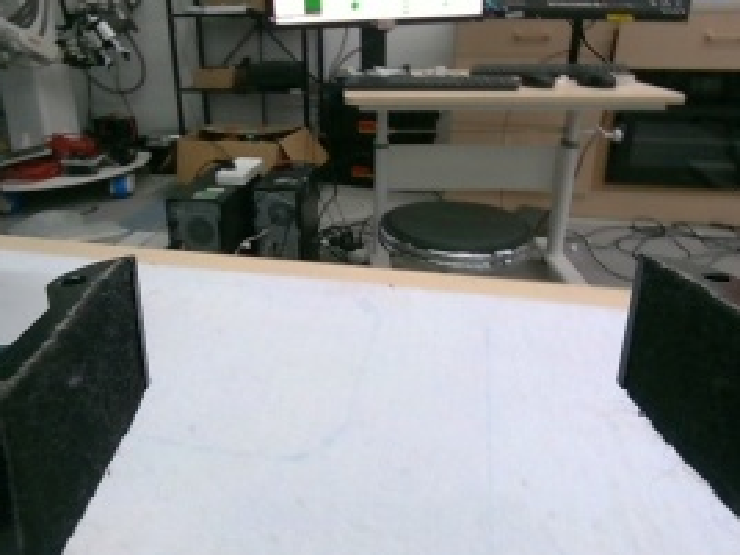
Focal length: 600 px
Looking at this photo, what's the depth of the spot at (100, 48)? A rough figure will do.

Around 2.8 meters.

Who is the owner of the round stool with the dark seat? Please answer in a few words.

Cannot be determined from the photo.

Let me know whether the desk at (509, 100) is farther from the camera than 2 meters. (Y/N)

N.

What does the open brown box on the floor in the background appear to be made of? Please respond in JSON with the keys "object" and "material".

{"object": "open brown box", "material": "cardboard"}

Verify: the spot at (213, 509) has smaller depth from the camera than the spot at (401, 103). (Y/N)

Y.

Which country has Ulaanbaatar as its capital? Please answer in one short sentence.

Ulaanbaatar is the capital of Mongolia.

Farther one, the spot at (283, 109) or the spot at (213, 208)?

The spot at (283, 109).

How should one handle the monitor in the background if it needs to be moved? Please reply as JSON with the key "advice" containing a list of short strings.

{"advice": ["Switch it off and disconnect its cables first", "Hold it by the frame or stand", "Avoid pressing on the screen"]}

